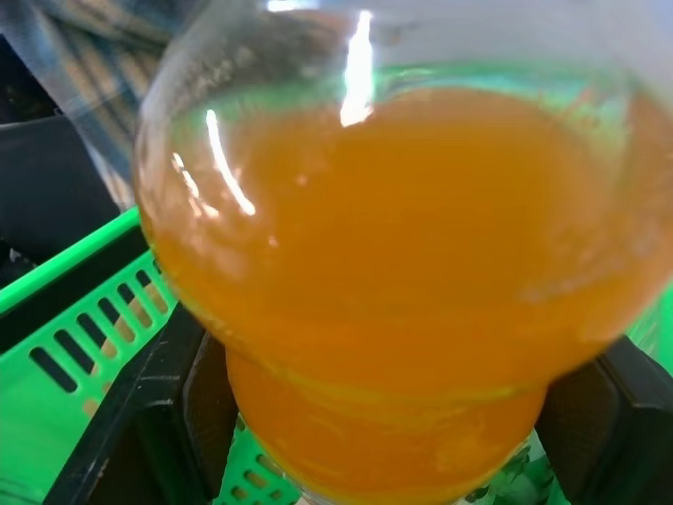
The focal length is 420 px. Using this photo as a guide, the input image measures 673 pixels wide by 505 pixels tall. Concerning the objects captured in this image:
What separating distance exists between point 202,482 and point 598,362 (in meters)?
0.069

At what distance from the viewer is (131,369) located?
66 millimetres

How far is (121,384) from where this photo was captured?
2.56 inches

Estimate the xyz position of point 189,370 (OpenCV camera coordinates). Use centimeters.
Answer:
(-2.3, 1.9, 6.5)

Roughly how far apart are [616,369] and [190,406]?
69mm

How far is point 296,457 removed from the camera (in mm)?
66

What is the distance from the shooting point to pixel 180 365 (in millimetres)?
66

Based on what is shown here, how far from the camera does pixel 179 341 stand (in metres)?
0.069

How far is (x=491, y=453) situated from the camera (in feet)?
0.236

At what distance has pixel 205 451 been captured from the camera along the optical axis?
2.60 inches

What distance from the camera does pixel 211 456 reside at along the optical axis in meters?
0.067

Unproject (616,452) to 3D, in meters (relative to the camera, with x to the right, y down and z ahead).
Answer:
(0.044, 0.032, 0.065)

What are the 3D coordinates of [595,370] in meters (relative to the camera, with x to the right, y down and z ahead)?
(0.043, 0.020, 0.069)

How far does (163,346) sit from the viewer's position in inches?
2.69
